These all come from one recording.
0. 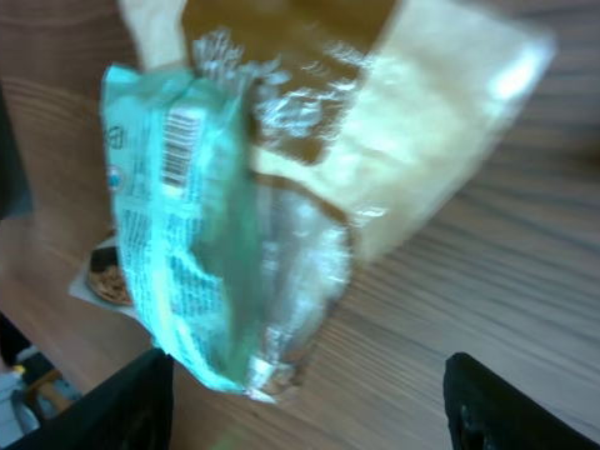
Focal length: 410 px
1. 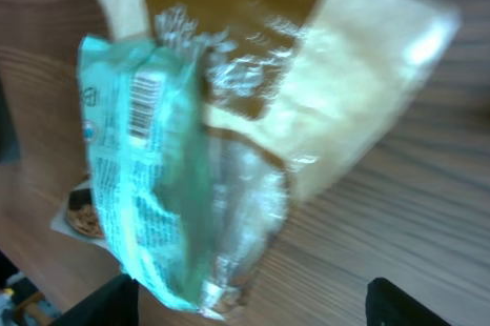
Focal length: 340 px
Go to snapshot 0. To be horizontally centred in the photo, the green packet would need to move right.
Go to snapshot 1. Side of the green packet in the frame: left.
